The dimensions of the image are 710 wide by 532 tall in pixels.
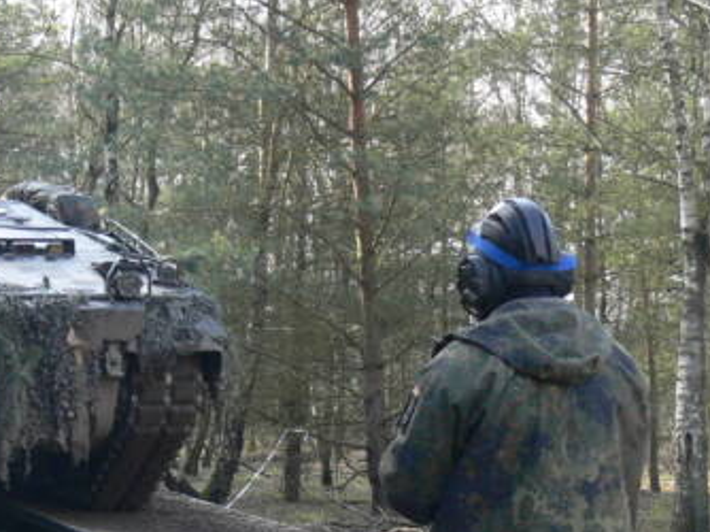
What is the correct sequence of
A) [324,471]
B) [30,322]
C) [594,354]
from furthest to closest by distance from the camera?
[324,471], [30,322], [594,354]

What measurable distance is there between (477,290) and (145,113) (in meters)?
13.2

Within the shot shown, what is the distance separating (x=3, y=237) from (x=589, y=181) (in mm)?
13510

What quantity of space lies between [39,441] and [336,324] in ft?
27.4

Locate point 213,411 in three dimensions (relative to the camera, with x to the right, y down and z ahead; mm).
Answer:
(-808, 833, 10666)

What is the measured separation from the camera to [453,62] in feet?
58.8

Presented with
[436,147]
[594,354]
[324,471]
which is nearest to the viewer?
[594,354]

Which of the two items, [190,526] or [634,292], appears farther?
[634,292]

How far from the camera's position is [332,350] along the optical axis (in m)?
17.9

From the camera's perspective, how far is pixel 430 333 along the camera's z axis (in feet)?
59.4

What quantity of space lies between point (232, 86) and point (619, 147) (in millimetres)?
5958

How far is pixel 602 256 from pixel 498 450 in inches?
770

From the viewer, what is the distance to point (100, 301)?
965 cm

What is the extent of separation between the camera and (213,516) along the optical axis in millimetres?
10748

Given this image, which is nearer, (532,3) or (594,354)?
(594,354)

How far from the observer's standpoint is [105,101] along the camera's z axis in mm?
18815

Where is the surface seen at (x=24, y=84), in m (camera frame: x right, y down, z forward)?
(-4.79, -2.64, 27.01)

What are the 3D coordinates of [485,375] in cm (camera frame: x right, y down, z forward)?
(31, 26, 444)

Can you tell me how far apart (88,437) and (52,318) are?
689 millimetres

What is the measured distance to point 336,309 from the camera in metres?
17.7

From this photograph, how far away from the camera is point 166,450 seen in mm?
10292

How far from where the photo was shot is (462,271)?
471 cm
